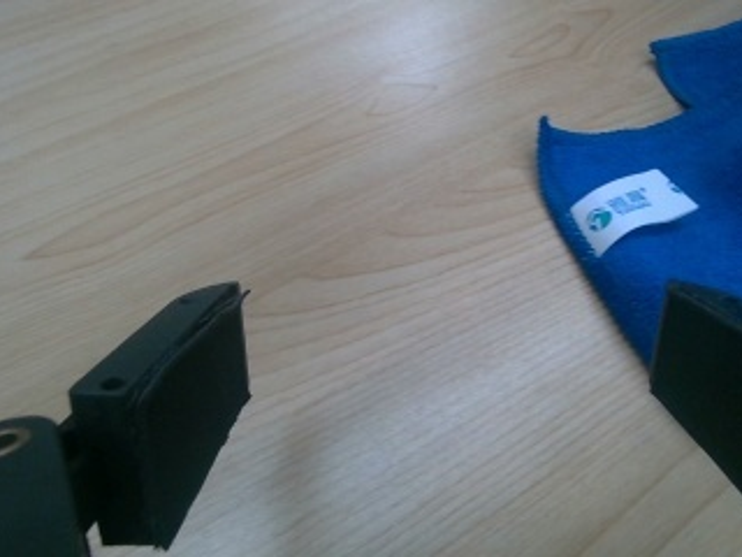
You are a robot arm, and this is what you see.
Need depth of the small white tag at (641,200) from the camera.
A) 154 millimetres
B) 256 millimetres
A) 154 millimetres

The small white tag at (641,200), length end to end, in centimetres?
3.1 centimetres.

